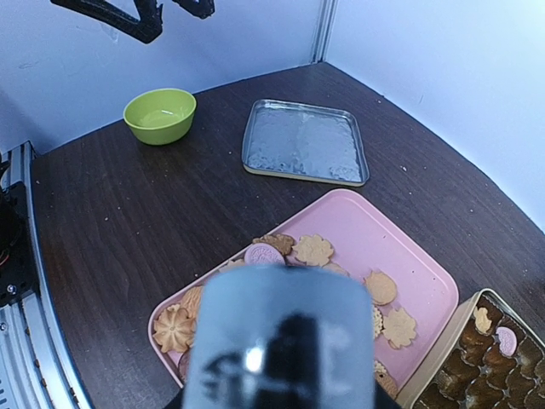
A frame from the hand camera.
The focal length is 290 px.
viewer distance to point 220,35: 52.4 cm
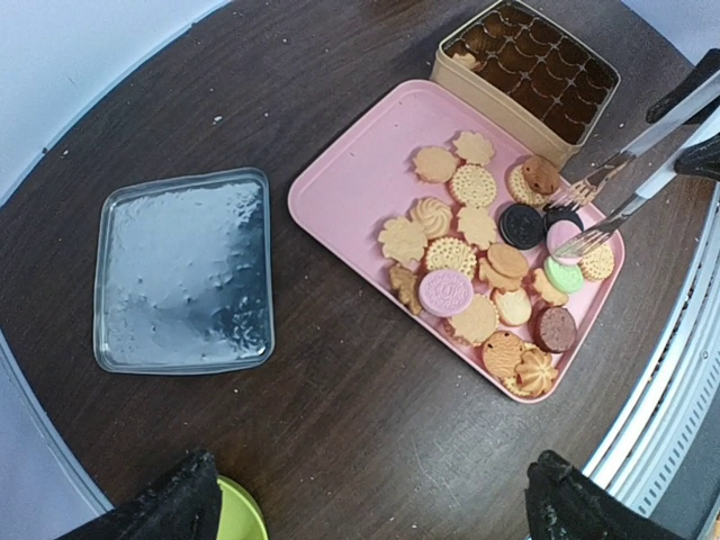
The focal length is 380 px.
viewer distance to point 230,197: 34.0 cm
